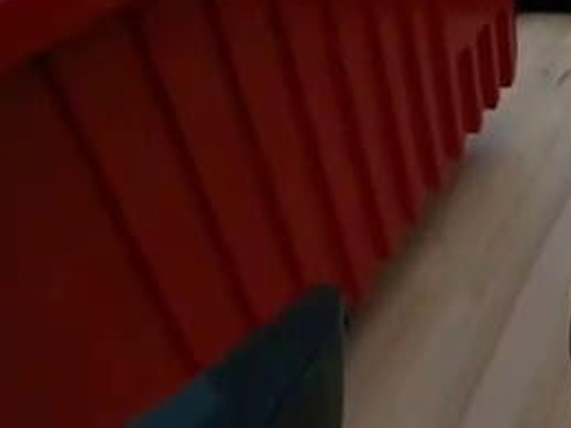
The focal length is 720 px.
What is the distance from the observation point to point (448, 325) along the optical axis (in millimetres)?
380

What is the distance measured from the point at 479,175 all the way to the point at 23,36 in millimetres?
369

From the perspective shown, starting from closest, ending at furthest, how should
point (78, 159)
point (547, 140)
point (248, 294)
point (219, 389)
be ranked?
point (219, 389), point (78, 159), point (248, 294), point (547, 140)

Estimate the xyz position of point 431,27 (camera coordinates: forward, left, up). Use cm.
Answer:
(36.8, -7.7, 9.8)

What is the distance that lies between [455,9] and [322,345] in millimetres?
345

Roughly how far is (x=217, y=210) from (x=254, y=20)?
0.221 feet

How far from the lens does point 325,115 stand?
301 millimetres

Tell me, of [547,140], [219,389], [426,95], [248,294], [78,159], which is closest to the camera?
[219,389]

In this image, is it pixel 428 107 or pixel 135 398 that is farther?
pixel 428 107

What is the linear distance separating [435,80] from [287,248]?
14.9 cm

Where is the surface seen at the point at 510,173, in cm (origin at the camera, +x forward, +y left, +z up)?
(47.8, -15.6, 2.8)

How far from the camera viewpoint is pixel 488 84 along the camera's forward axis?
0.45 m

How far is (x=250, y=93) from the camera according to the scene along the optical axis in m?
0.26

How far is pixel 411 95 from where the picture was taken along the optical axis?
1.189ft

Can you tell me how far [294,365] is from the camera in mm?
78

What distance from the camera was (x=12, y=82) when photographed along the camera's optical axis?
0.605 feet

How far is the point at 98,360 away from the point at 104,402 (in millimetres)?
14

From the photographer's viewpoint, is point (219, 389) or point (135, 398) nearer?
point (219, 389)

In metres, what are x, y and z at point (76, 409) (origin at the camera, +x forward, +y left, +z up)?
(0.218, 0.058, -0.056)

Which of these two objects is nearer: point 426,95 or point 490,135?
point 426,95

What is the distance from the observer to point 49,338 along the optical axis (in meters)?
0.21

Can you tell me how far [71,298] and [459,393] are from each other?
204 millimetres

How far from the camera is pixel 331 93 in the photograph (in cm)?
30.4
